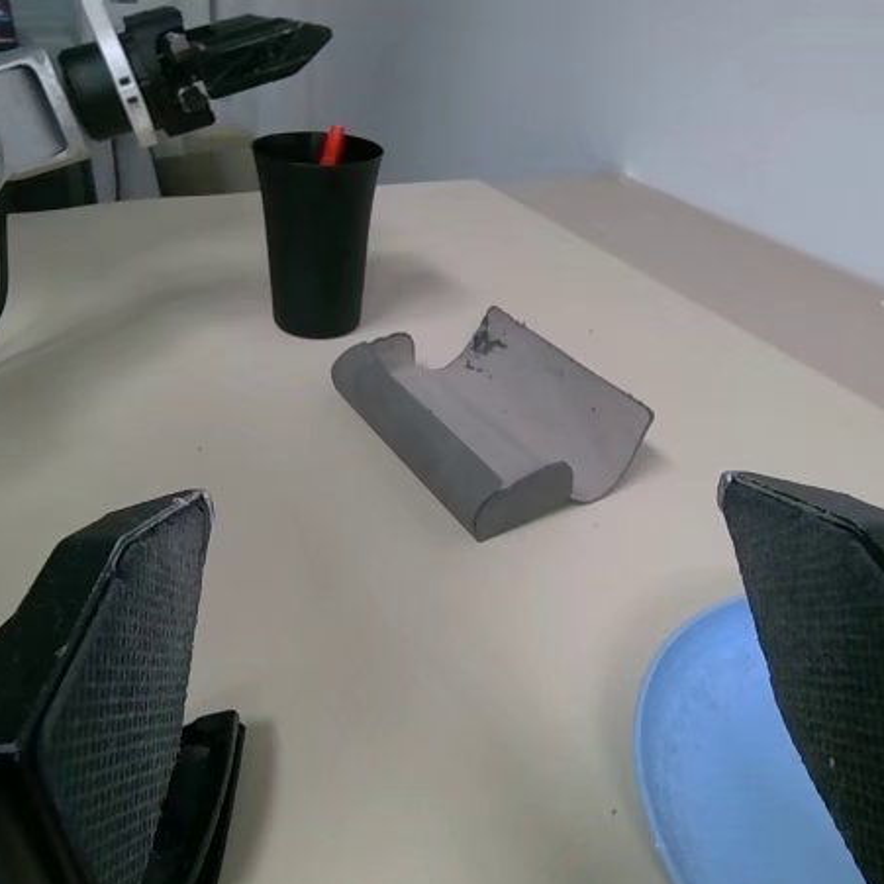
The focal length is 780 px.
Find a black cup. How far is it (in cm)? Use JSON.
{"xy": [300, 263], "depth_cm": 49.3}
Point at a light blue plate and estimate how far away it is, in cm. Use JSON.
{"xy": [747, 871], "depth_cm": 23.1}
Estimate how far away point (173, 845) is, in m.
0.21
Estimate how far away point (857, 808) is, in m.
0.07
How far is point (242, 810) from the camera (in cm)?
24.6
